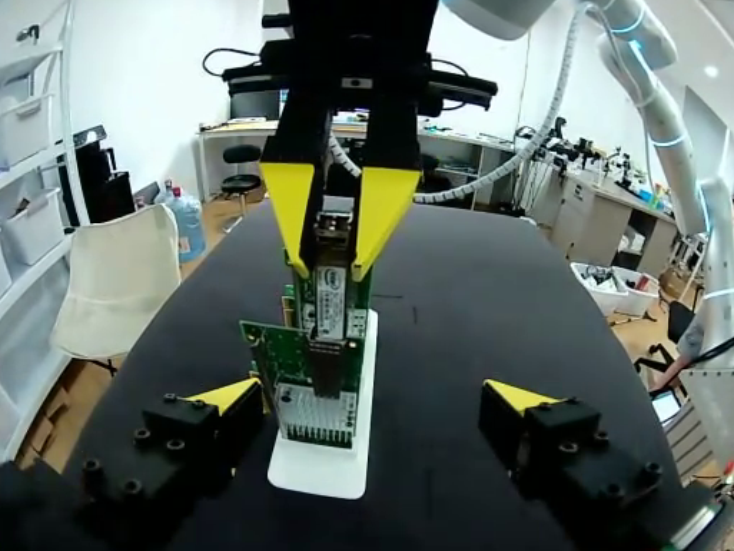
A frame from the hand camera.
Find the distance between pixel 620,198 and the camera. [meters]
Depth: 1.396 meters.
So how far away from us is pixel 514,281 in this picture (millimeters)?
I'd estimate 469 millimeters.
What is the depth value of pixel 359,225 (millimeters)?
It's about 123 millimeters away.
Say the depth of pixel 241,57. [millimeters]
I'd say 2444 millimeters.
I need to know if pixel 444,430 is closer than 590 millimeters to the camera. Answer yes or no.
Yes.
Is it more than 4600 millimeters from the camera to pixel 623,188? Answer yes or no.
No.
